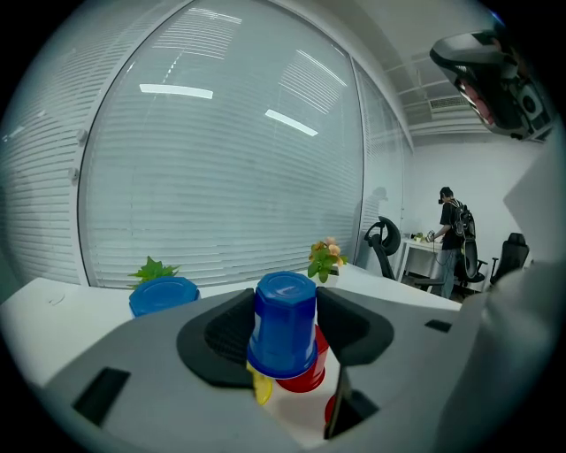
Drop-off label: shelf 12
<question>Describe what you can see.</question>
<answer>A dark gripper holds an upside-down blue cup above a white table with red and yellow items, a blue object and plants, while a person stands by a desk in the background.</answer>
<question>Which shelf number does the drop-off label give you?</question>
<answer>The drop-off label gives shelf 12.</answer>
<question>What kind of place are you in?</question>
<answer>You are in an indoor office-like room with large glass panels and window blinds.</answer>
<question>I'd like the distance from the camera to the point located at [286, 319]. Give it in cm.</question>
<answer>7.2cm</answer>
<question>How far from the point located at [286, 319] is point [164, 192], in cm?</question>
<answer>35.7cm</answer>
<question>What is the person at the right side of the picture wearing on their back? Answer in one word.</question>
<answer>Backpack</answer>
